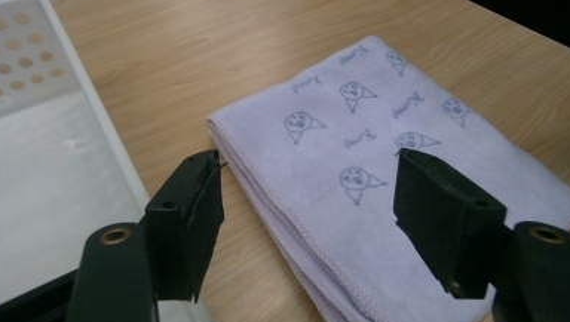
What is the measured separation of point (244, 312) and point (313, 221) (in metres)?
0.064

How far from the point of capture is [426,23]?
367mm

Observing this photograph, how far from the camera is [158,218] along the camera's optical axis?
2.66 inches

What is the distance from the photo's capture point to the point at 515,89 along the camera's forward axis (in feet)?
0.986

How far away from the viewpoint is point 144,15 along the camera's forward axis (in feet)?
1.184

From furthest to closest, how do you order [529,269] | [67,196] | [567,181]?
[567,181] > [67,196] > [529,269]

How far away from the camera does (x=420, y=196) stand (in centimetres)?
8.6

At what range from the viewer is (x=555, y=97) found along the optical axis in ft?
0.974

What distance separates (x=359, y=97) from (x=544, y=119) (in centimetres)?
16.8

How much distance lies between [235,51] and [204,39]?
4.1 cm

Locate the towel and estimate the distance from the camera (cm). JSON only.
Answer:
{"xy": [377, 199], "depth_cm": 19.8}

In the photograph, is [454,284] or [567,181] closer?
[454,284]

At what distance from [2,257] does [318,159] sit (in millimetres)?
203

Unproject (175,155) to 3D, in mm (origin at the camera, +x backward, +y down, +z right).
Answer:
(-244, -5, -83)

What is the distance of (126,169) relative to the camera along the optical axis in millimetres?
135

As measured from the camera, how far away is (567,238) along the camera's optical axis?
2.50 inches

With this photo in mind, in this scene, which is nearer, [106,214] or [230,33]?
[106,214]

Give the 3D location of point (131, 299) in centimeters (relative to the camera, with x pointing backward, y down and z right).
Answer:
(-5.0, 2.2, -2.4)
